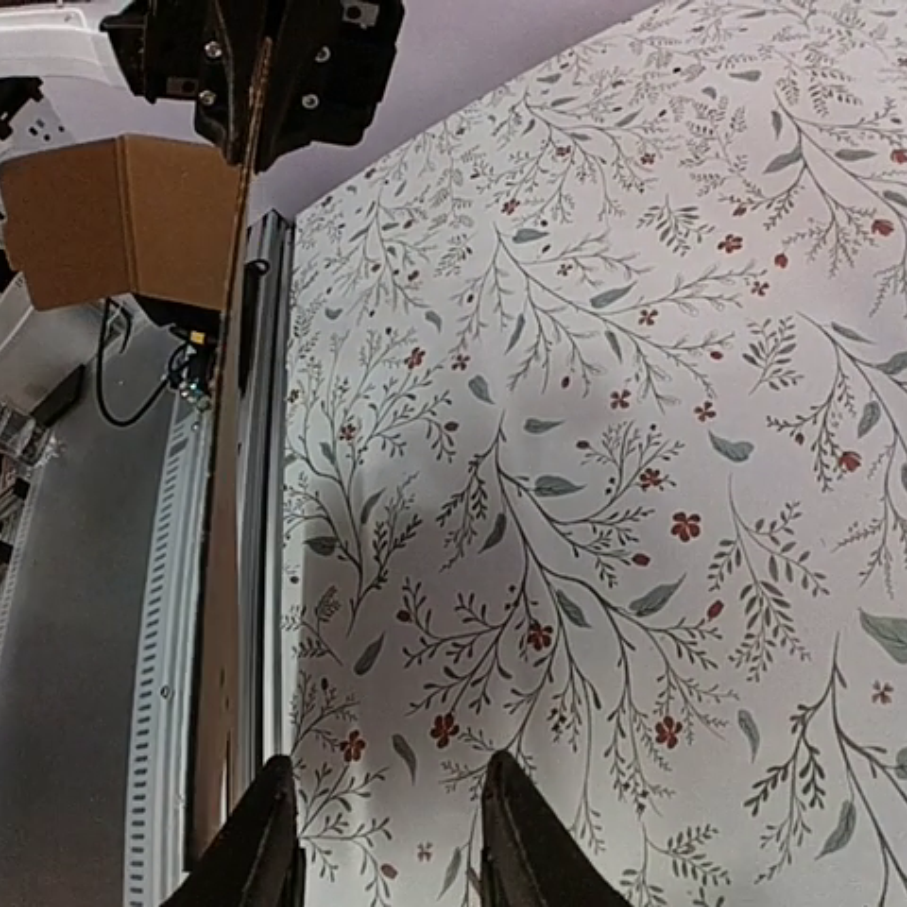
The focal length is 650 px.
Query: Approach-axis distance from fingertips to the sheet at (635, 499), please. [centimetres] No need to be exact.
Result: Approx. 23 cm.
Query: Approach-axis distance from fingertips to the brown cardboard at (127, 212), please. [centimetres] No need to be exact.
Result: Approx. 19 cm.
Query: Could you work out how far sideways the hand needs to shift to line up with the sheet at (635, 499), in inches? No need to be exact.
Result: 5 in right to line up with the sheet at (635, 499).
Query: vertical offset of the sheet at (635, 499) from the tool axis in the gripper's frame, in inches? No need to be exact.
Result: The up/down offset of the sheet at (635, 499) from the tool axis, in the gripper's frame, is 3 in down.
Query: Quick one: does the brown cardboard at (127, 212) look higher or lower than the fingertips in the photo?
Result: In the photo, the brown cardboard at (127, 212) appears higher than the fingertips.
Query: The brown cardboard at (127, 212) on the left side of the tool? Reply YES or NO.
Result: YES
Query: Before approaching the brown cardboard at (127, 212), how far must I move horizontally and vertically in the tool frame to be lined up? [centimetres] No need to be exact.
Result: Aligning the claw with the brown cardboard at (127, 212) in the gripper's frame takes 10 cm left and 8 cm up.
